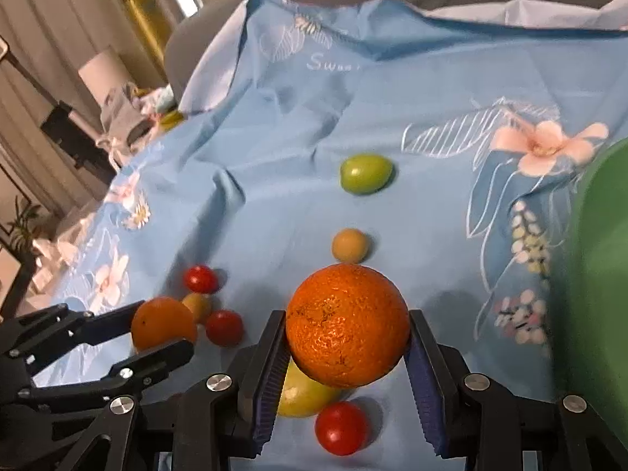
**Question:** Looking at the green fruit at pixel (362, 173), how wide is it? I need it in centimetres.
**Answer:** 4.3 centimetres

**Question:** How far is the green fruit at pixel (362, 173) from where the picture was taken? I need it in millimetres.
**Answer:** 273 millimetres

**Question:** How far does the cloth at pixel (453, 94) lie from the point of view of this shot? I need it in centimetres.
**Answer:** 34.8 centimetres

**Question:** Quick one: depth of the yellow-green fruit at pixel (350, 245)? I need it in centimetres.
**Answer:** 23.5 centimetres

